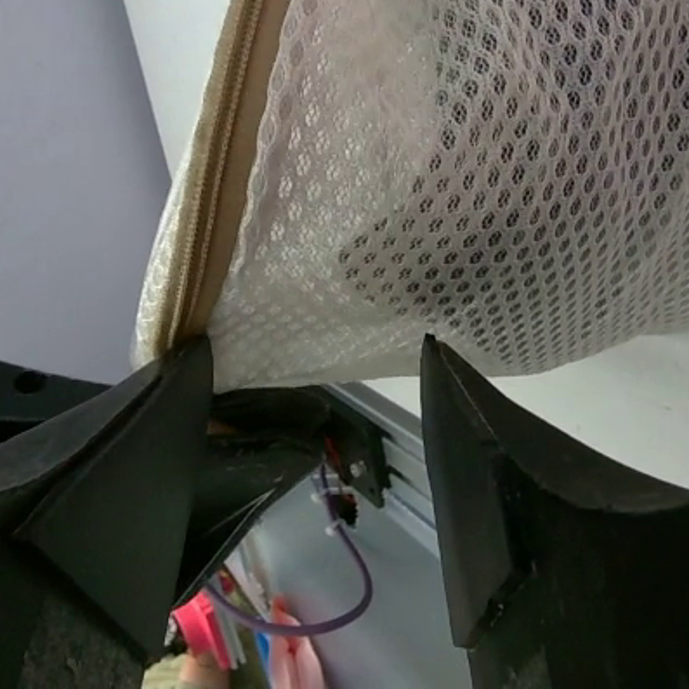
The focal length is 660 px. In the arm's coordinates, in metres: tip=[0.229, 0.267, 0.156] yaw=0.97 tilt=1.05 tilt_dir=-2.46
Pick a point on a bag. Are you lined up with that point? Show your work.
Bag: pixel (538, 108)
Spot straight below the gripper: (375, 356)
Gap right in the image: about 0.011 m
Gap up in the image: about 0.058 m
Image right, in the arm's axes = (cos(yaw), sin(yaw)) = (cos(0.97), sin(0.97)) = (0.565, 0.825)
Image up, in the arm's axes = (-sin(yaw), cos(yaw)) = (-0.825, 0.565)
Move = gap right * image right + gap up * image up = 0.011 * (0.565, 0.825) + 0.058 * (-0.825, 0.565) = (-0.042, 0.042) m
New position = tip + move = (0.229, 0.267) + (-0.042, 0.042) = (0.187, 0.309) m
Length of the move = sqrt((-0.042)^2 + 0.042^2) = 0.059 m
Lined up (within 0.02 m)? 0.059 >= 0.02, so no
